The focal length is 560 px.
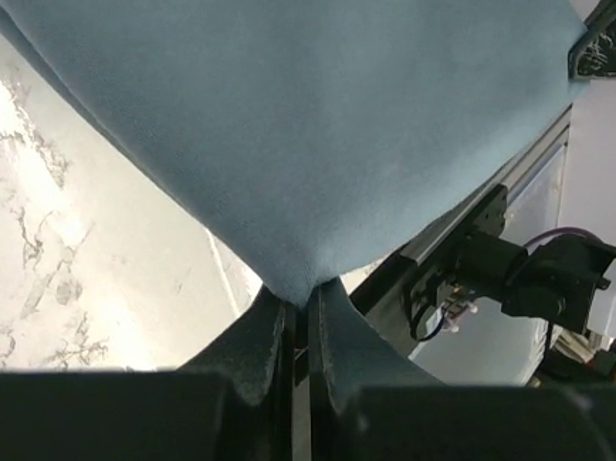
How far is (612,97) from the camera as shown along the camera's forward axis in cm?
70.7

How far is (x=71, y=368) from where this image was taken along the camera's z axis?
11.16 inches

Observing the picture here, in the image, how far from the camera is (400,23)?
20.8cm

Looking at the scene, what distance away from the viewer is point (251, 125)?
0.16 m

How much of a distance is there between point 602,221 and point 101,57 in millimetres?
822

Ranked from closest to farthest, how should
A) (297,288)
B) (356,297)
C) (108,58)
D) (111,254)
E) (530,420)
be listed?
(530,420), (297,288), (108,58), (111,254), (356,297)

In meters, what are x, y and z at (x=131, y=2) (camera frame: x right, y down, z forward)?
(-0.052, -0.067, 0.159)

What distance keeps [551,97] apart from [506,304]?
12.89 inches

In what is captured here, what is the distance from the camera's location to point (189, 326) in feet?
1.11

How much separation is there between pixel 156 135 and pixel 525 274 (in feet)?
1.50

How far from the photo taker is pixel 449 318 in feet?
2.08

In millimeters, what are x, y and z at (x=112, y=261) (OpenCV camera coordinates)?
(-98, 15, 280)

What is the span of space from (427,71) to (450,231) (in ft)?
1.25

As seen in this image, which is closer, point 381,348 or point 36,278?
point 381,348

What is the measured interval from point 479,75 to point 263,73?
0.325ft

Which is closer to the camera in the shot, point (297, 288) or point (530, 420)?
point (530, 420)

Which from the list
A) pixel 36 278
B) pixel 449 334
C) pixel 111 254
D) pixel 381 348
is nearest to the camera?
pixel 381 348

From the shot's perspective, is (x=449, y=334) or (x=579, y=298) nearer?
(x=579, y=298)

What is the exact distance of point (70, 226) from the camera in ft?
0.84

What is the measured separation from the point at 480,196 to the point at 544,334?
58.4 centimetres

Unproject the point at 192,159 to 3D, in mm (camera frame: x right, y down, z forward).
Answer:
(-30, -18, 143)

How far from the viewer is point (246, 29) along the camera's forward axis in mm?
173

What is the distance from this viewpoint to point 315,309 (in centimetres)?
10.6
